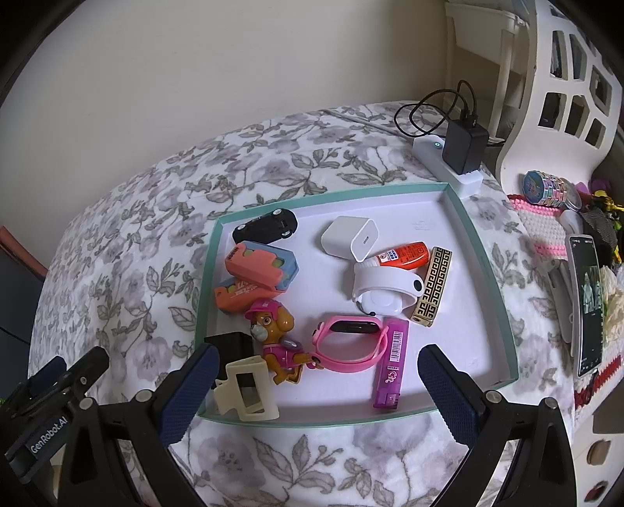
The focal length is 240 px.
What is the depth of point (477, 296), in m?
0.204
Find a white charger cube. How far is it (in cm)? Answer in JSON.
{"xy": [348, 237], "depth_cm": 21.5}
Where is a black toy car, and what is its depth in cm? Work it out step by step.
Location: (265, 226)
Edge pixels: (234, 241), (296, 218)
Apparent size = sqrt((296 - 234)**2 + (241 - 218)**2) = 66 px
Real size ~ 7.5 cm
Distance = focal length * real size / apparent size = 240 * 7.5 / 66 = 27.3 cm
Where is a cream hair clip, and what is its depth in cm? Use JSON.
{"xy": [246, 390], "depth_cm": 18.0}
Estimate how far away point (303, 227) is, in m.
0.280
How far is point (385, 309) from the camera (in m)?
0.209
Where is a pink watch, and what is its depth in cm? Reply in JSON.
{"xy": [347, 343], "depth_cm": 21.0}
